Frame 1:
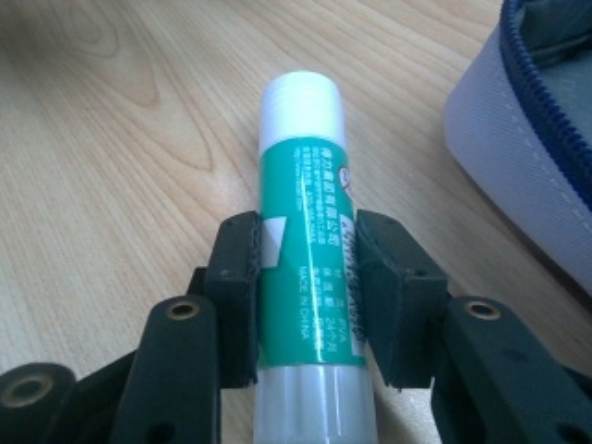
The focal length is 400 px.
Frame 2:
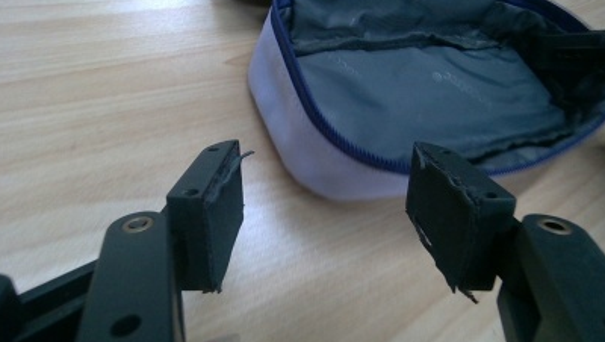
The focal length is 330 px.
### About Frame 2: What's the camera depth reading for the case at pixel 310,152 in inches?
5.3

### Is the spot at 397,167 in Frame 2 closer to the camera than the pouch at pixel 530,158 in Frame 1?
no

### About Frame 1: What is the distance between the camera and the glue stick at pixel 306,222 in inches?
3.4

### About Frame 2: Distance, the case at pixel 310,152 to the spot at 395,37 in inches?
5.1

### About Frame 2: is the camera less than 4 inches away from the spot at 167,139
no

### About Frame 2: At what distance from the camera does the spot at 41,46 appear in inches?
6.1

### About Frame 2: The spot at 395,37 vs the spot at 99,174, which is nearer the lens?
spot at 99,174

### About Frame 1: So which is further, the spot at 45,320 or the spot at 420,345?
spot at 45,320

